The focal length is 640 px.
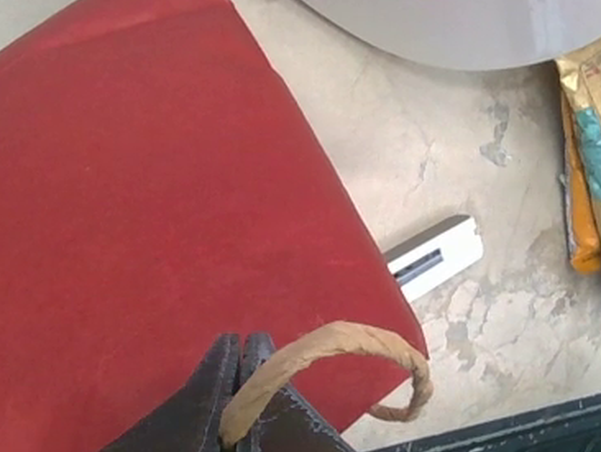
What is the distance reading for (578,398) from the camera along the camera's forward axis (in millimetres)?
643

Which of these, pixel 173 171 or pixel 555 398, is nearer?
pixel 173 171

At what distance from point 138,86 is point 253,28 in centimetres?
21.9

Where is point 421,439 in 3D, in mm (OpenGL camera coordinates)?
(105, -185, -554)

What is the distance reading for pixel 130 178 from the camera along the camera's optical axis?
0.257m

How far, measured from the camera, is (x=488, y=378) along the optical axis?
1.928 feet

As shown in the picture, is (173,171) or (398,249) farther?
(398,249)

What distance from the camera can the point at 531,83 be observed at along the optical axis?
0.606 m

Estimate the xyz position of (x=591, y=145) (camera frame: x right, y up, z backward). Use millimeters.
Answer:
(245, 68, -545)

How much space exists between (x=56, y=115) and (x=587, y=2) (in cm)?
28.5

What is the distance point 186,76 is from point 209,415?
0.226 meters

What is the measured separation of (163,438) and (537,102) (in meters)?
0.596

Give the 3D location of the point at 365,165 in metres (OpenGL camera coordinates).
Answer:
(0.052, 0.049, -0.525)

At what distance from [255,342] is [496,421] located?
521 mm

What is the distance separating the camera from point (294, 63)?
0.495 m

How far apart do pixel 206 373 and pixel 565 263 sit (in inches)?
23.06

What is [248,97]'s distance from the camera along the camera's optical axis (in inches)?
11.75

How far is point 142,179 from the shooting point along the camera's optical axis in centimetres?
25.8

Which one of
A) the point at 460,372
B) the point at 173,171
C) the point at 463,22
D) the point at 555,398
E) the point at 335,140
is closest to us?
the point at 173,171

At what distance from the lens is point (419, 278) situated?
514mm

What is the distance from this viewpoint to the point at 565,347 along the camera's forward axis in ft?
2.076

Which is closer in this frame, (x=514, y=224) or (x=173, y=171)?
(x=173, y=171)

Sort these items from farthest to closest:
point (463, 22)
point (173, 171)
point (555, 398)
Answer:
point (555, 398), point (463, 22), point (173, 171)
